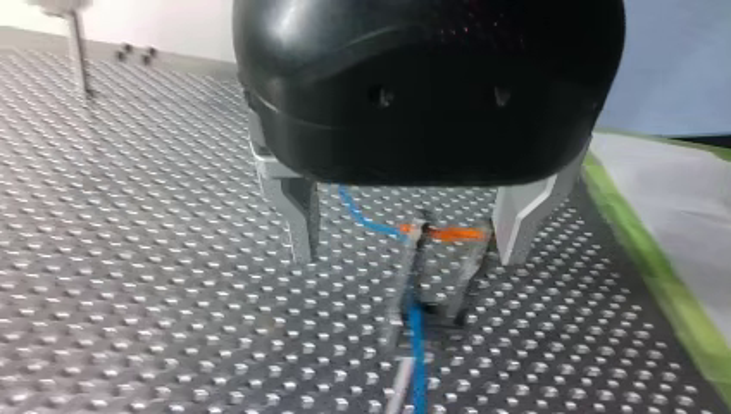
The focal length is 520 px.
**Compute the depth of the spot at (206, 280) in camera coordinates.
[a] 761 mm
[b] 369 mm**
b

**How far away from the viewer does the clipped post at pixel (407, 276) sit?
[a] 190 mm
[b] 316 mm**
a

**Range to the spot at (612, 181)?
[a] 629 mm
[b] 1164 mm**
a

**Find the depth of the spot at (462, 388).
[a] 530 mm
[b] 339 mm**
b

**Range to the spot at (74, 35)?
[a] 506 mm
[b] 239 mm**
a

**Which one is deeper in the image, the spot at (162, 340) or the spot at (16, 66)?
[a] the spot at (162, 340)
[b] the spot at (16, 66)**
b

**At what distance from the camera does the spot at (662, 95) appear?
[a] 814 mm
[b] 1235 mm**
a

